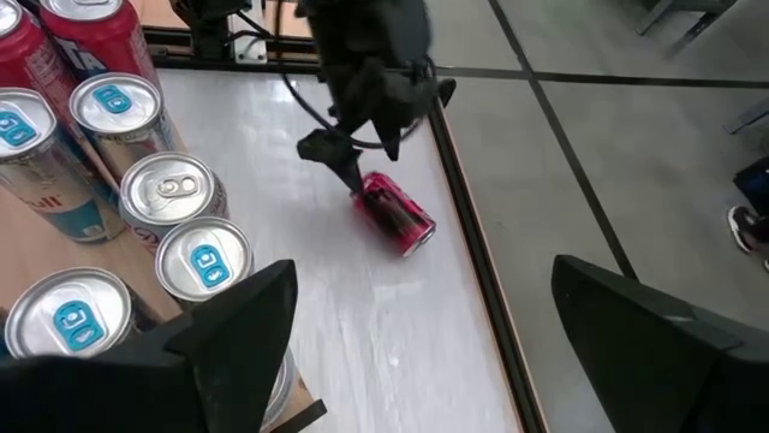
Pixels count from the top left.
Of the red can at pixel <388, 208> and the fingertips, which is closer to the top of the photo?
The red can at pixel <388, 208> is closer to the top edge than the fingertips.
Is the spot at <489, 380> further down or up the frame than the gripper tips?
In the frame, the spot at <489, 380> appears further down.
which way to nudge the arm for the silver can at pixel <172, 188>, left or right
That's left.
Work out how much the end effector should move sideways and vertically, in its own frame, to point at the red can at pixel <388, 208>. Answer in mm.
Move 5 millimeters left and 119 millimeters down.
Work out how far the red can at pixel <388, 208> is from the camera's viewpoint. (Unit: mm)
About 519 millimeters from the camera.
